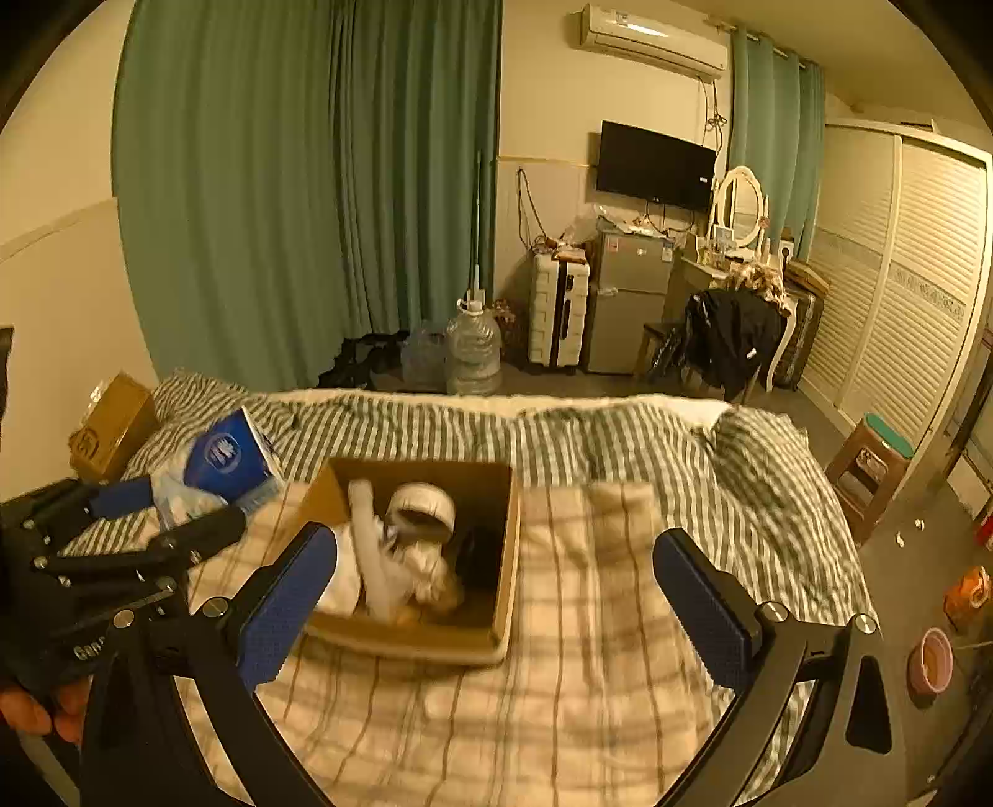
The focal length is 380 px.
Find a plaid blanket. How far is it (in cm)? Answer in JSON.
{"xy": [601, 701], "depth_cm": 26.5}
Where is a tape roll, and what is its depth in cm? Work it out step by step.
Position in the image: (422, 511)
Edge pixels: (387, 508), (454, 515)
Apparent size = √((454 - 387)² + (515 - 508)²) = 67 px
Actual size ≈ 7.2 cm
Depth = focal length × actual size / apparent size = 380 × 7.2 / 67 = 40.8 cm
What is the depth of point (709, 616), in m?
0.07
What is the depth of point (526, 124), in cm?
159.8
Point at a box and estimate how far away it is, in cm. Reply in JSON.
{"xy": [473, 634], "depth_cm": 24.5}
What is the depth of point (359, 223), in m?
1.87
